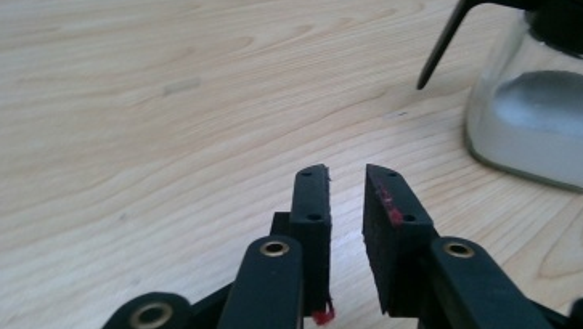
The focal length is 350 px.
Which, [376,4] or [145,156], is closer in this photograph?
[145,156]

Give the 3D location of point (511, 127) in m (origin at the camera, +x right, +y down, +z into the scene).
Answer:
(0.103, -0.017, 0.157)

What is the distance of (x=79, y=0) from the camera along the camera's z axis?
278 millimetres

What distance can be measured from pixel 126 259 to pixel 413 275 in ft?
0.359

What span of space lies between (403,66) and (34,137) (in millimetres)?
219

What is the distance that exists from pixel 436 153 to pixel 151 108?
0.156 m

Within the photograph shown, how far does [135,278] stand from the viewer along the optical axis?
0.131 m

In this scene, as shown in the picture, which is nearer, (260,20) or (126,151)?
(126,151)

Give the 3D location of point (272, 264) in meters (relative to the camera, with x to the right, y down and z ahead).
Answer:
(-0.004, 0.019, 0.066)

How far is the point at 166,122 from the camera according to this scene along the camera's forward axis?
189 millimetres

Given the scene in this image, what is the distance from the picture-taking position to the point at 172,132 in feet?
0.605

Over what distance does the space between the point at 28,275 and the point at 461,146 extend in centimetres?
20.3

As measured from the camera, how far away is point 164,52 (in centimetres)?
23.6

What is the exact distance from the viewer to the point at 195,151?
17.6cm

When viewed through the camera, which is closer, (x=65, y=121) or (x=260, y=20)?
(x=65, y=121)

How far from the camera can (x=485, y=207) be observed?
0.158 metres

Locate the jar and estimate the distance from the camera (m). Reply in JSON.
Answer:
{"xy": [558, 119], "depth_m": 0.147}

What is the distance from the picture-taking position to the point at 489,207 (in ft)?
0.519
